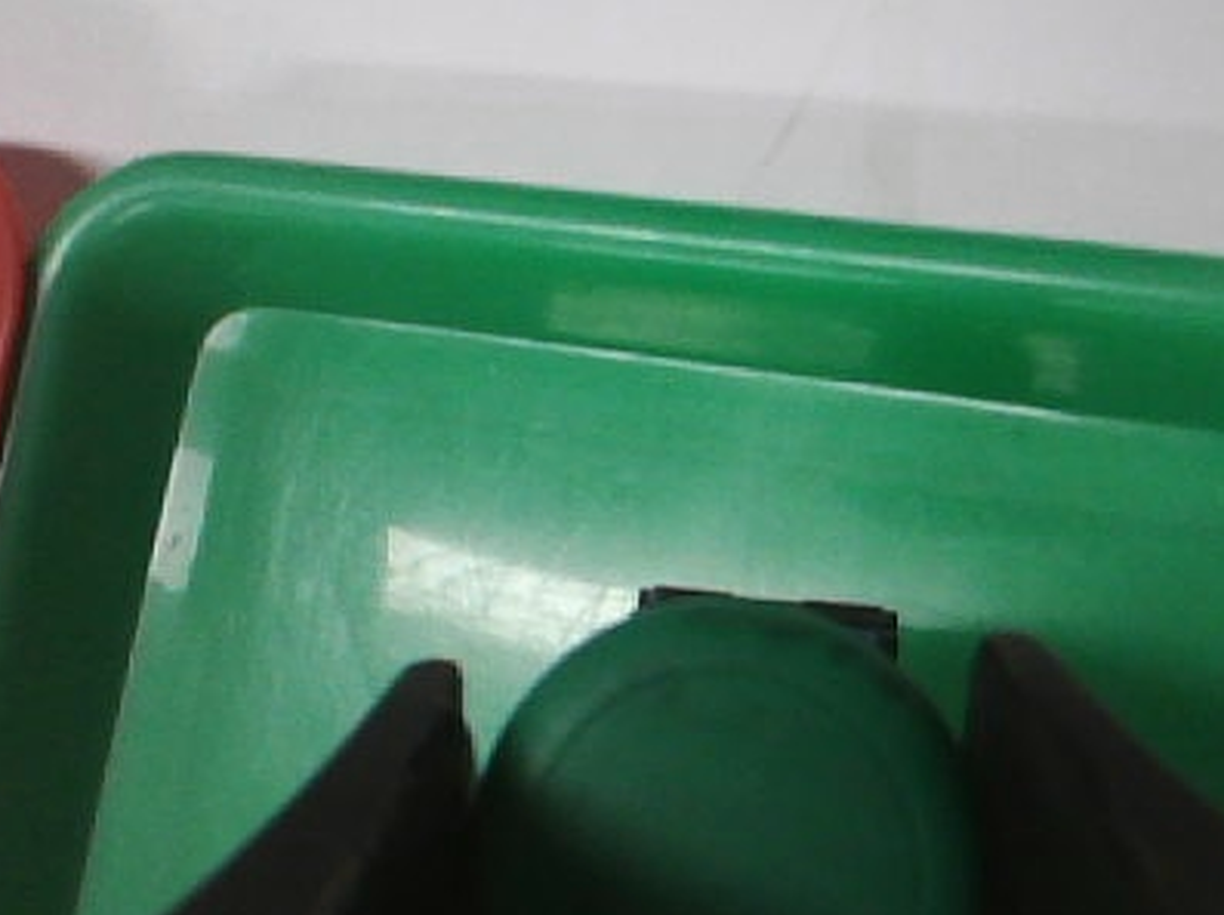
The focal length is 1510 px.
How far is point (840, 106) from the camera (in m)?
0.25
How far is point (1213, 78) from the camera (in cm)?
24.0
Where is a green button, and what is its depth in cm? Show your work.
Pixel: (726, 882)
Edge pixels: (479, 862), (972, 862)
Apparent size = 972 − 479 = 493 px
True size ≈ 3.4 cm
Depth = focal length × true size ÷ apparent size = 1510 × 3.4 ÷ 493 = 10.4 cm
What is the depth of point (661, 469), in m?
0.25
